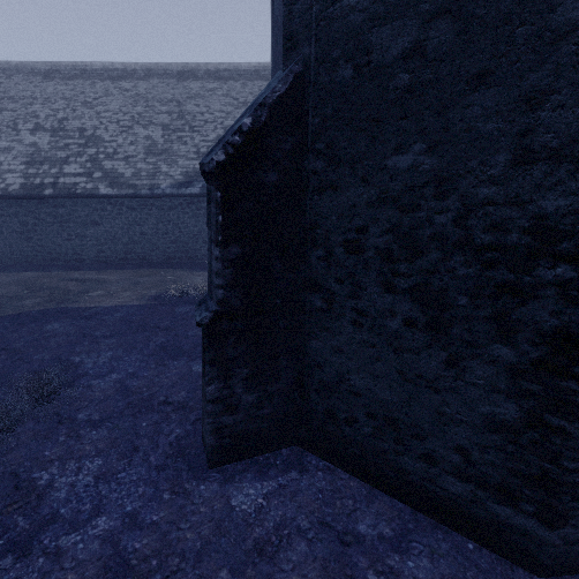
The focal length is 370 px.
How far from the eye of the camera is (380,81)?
358cm

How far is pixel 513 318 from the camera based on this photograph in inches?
138

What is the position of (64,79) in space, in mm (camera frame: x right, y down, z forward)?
(-11468, -10700, 17619)

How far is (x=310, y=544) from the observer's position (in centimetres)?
427

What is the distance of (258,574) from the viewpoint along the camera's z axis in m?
3.96

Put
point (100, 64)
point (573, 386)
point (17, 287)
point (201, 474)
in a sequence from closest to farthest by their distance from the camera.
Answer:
point (573, 386), point (201, 474), point (17, 287), point (100, 64)

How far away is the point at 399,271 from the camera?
401 centimetres

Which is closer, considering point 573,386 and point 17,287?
point 573,386

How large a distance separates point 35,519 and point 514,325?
18.8 ft

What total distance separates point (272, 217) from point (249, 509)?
358cm

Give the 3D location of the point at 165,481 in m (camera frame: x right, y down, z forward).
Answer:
(-1.67, 2.55, 4.99)

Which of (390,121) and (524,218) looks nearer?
(524,218)

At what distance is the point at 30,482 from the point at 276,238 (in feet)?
15.1

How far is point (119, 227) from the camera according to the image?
14815mm

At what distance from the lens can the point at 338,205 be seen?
13.8ft

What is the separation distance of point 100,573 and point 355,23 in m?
6.16

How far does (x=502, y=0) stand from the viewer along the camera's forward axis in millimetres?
2900

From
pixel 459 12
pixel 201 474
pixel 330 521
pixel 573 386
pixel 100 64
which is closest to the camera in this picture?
pixel 459 12

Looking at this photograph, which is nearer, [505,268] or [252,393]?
[505,268]

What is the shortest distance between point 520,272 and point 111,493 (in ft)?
17.5

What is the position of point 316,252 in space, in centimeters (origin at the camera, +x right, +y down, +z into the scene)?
(32, -47, 454)

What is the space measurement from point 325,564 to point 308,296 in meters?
2.90

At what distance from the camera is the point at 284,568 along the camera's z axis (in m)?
4.03
